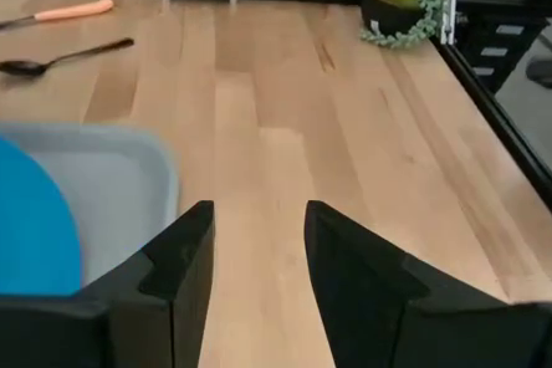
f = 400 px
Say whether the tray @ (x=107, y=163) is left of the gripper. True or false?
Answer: True
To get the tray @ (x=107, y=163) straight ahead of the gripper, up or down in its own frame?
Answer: Down
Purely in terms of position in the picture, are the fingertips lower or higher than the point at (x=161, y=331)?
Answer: Higher
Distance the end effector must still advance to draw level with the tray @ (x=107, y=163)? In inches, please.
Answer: 10.6 inches
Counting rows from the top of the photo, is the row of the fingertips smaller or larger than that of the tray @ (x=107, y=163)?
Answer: Larger
